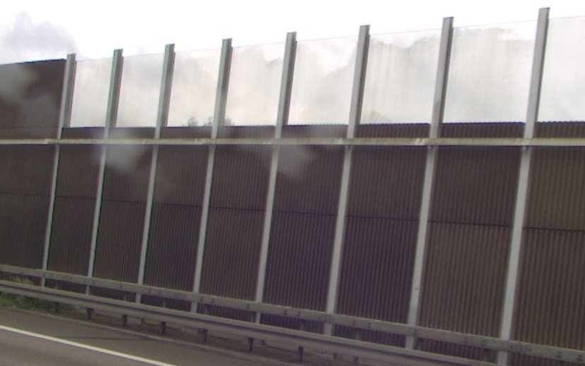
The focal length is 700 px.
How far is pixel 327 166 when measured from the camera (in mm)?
16031

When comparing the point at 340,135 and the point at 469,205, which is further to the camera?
the point at 340,135

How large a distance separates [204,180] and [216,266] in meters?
2.19

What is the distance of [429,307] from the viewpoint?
554 inches

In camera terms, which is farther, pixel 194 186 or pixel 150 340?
pixel 194 186

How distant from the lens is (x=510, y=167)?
13733 millimetres

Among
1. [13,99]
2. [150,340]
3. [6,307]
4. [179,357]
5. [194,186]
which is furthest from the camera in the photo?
[13,99]

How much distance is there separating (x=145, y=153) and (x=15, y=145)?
5301mm

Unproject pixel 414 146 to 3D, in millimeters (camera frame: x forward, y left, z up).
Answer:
(14720, -2558, 721)

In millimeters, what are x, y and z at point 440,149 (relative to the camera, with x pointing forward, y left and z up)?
(14638, -3087, 660)

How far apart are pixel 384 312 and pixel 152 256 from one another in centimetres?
695

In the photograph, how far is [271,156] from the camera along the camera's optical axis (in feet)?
55.8

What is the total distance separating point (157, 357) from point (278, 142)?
239 inches

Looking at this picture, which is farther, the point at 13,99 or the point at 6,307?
the point at 13,99

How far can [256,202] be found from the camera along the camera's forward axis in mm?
16957

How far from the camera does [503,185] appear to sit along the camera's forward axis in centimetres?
1368

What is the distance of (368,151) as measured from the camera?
50.8 feet

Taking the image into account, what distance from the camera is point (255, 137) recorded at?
1729 cm

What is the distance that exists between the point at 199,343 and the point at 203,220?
3332 mm

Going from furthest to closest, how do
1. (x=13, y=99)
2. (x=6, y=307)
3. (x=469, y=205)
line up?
(x=13, y=99) > (x=6, y=307) > (x=469, y=205)

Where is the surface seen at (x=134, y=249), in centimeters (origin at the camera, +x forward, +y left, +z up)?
(1903, 428, -175)

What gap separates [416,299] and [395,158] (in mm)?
2950

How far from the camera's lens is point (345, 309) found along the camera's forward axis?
15151mm
